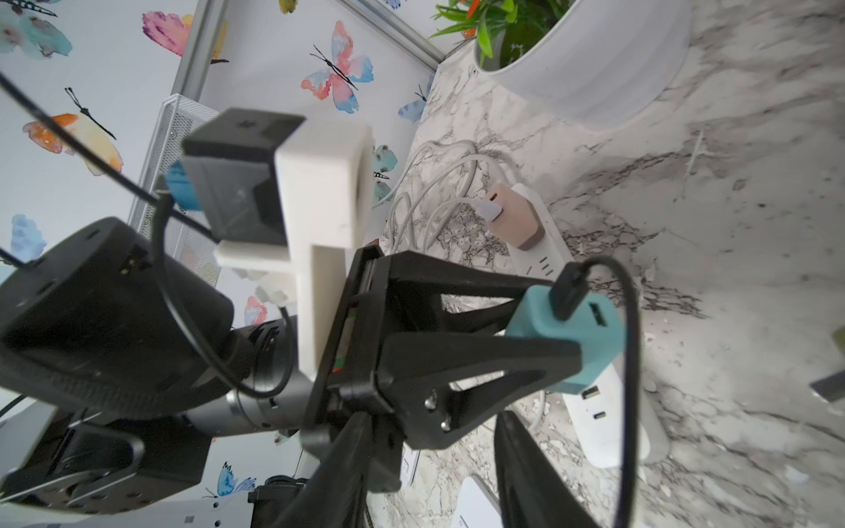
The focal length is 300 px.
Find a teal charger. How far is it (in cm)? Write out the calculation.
Location: (594, 327)
Endpoints: (533, 286), (600, 371)
Span in the image = √((600 − 533)² + (371 − 286)²) = 108 px
Real span ≈ 4.3 cm
Distance = focal length × real span ÷ span in the image = 300 × 4.3 ÷ 108 = 11.9 cm
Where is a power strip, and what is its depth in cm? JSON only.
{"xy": [594, 408], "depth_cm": 18.5}
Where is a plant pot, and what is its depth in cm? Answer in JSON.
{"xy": [605, 61], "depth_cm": 18.8}
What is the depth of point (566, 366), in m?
0.112
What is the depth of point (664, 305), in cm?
18.9
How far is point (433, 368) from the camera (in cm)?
10.0
